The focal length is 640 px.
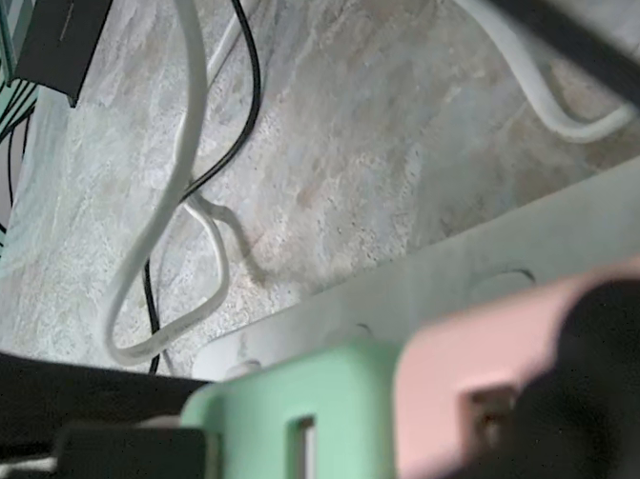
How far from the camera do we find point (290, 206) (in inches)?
9.08

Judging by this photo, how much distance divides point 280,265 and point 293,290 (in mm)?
13

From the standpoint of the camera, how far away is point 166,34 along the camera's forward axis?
0.37m

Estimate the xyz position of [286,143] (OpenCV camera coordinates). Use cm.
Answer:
(-0.9, -3.2, 24.1)

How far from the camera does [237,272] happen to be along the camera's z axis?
0.827ft

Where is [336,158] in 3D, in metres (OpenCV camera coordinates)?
(0.007, -0.024, 0.213)

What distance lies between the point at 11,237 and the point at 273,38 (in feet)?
1.21

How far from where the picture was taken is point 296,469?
3.48 inches

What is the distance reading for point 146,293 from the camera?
31.6 cm

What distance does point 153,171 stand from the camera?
1.131 feet

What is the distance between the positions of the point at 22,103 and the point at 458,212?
55.5cm

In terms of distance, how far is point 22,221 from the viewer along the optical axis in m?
0.54

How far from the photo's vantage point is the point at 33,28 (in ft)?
1.47

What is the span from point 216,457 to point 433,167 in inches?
3.96

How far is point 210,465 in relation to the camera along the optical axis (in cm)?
9.7

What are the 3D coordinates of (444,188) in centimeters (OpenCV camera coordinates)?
(3.4, -1.3, 16.7)
